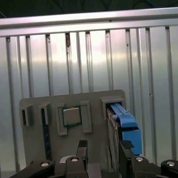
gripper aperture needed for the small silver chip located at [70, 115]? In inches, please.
1.3

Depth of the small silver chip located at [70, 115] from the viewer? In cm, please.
32.5

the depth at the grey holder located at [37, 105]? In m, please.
0.335

